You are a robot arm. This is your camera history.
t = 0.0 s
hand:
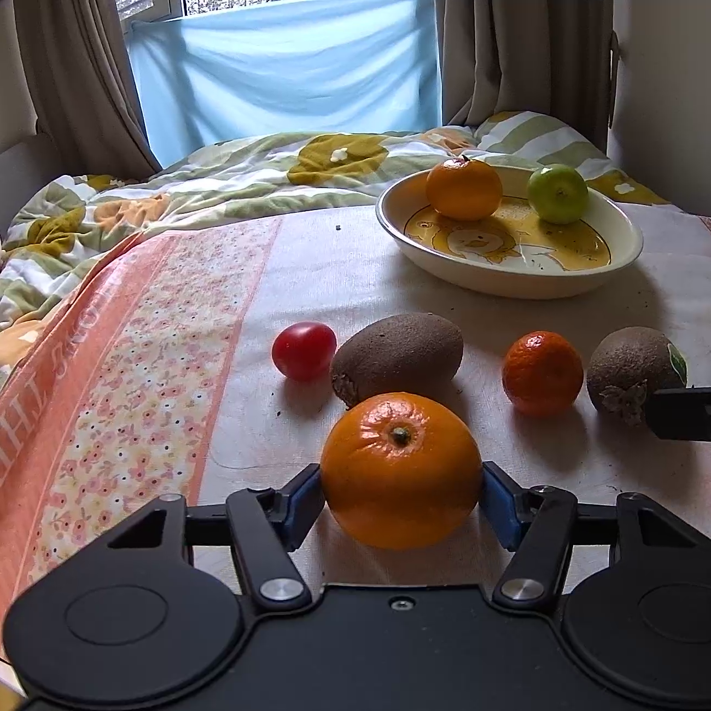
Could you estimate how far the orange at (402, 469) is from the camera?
11.9 cm.
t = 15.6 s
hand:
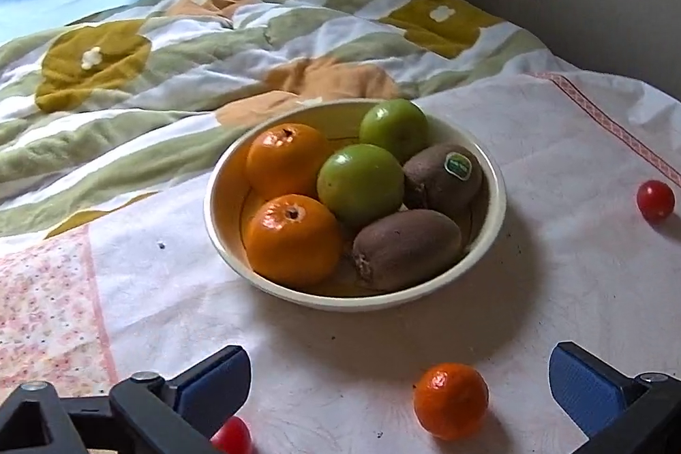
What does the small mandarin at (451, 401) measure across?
Close to 3.9 cm.
